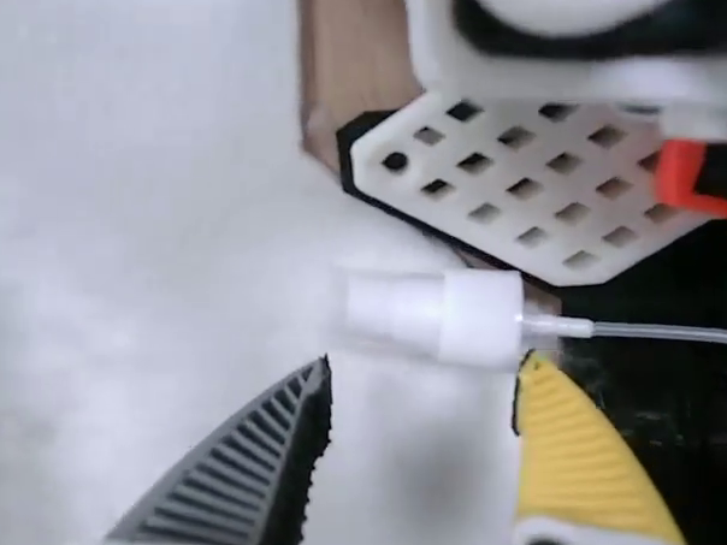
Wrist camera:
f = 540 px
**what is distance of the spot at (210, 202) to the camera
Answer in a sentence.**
The depth at the spot at (210, 202) is 14.5 cm.

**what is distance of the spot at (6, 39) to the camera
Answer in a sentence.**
The depth at the spot at (6, 39) is 13.6 cm.

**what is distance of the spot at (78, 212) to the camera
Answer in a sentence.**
The depth at the spot at (78, 212) is 14.7 cm.

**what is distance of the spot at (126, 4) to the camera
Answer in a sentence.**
The depth at the spot at (126, 4) is 13.3 cm.

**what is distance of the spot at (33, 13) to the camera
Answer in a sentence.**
The depth at the spot at (33, 13) is 13.5 cm.

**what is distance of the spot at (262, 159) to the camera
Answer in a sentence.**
The depth at the spot at (262, 159) is 14.1 cm.

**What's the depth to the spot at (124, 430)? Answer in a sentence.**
The range from the camera to the spot at (124, 430) is 16.5 cm.

